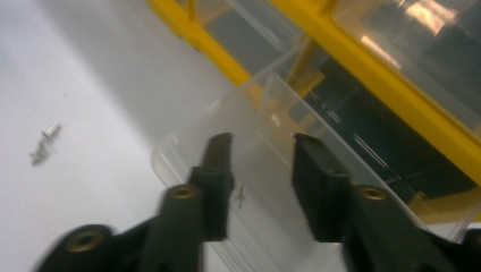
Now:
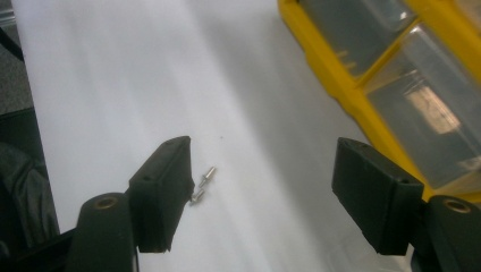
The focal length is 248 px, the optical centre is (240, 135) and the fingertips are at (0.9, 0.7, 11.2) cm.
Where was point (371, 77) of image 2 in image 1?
[193, 1]
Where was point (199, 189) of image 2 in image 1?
[38, 145]
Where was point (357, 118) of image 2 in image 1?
[200, 49]
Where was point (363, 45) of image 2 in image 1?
out of view
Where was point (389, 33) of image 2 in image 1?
out of view
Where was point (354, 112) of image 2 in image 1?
[195, 44]
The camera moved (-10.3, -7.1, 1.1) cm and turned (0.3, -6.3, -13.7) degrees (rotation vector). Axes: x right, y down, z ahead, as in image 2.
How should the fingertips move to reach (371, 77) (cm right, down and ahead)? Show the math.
Match in image 1: (193, 1)
Lens distortion: small
Without the rotation = (193, 1) rotated by (-0.3, 6.3, 13.7) degrees = (253, 0)
Parallax in x = 253 − 371 = -118 px
Pixels from centre = 253 − 240 = 13 px
Depth = (focal length × move right − pixels from centre × move ahead) / parallax = (248 × (-10.3) − 13 × 1.1) / (-118) = (-2554.4 − 14.3) / (-118) = -2568.7 / (-118) = 21.8 cm
Right of the camera ≈ 11.7 cm
Down from the camera ≈ -5.2 cm
From the fingertips = (right, down, depth) − fingertips = (11.7, -5.2, 21.8) − (0.9, 0.7, 11.2) = (10.8, -5.9, 10.6) cm
Between the fingers? no
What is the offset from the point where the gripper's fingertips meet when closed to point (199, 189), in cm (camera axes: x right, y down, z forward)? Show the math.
Match in image 1: (38, 145)
Lens distortion: small
Without the rotation = (38, 145) rotated by (-0.3, 6.3, 13.7) degrees = (83, 104)
Parallax in x = 83 − 199 = -116 px
Pixels from centre = 83 − 240 = -157 px
Depth = (focal length × move right − pixels from centre × move ahead) / parallax = (248 × (-10.3) − (-157) × 1.1) / (-116) = (-2554.4 − (-172.7)) / (-116) = -2381.7 / (-116) = 20.5 cm
Right of the camera = (x − centre x) × depth / focal length = (199 − 240) × 20.5 / 248 = -3.4 cm
Down from the camera = (y − centre y) × depth / focal length = (189 − 135) × 20.5 / 248 = 4.5 cm
From the fingertips = (right, down, depth) − fingertips = (-3.4, 4.5, 20.5) − (0.9, 0.7, 11.2) = (-4.3, 3.8, 9.3) cm
Between the fingers? no
